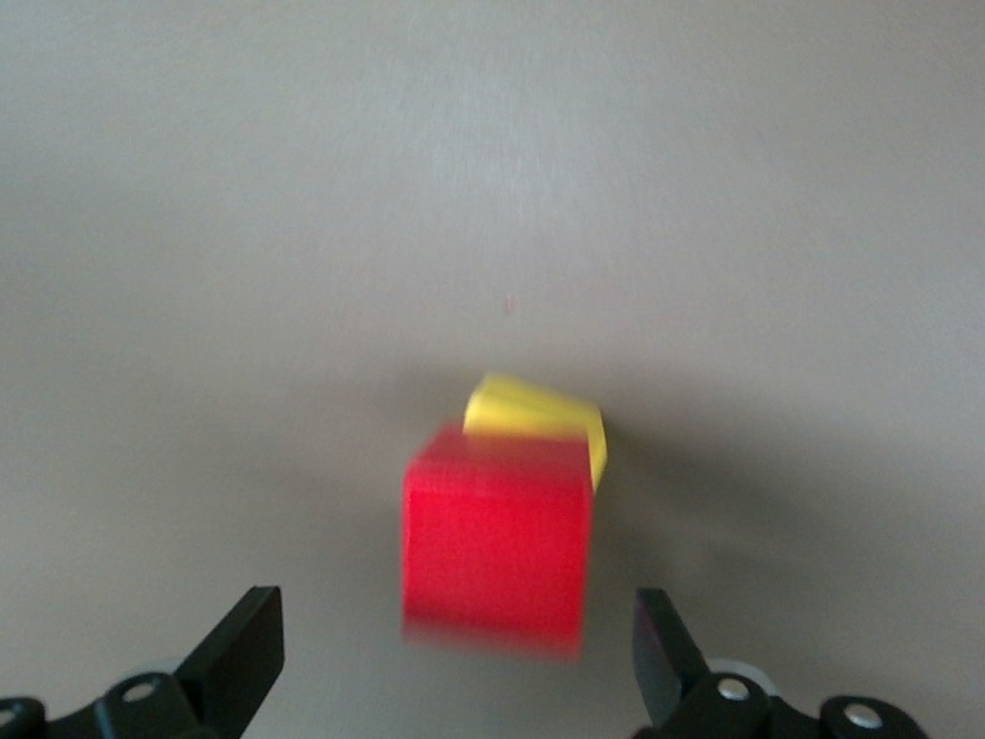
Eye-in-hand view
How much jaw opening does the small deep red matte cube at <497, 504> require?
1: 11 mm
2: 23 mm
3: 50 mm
3: 50 mm
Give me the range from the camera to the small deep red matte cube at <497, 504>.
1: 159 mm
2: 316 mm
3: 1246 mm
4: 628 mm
1: 159 mm
